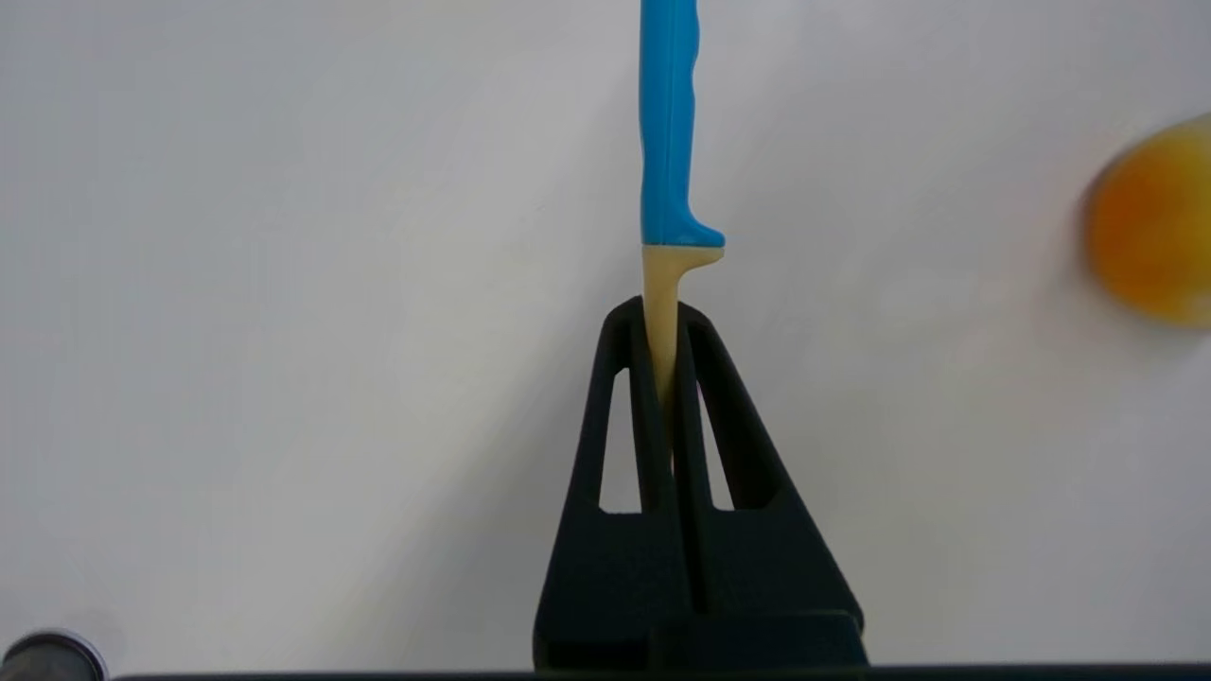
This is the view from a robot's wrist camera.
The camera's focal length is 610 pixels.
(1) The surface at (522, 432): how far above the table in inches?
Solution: 0.0
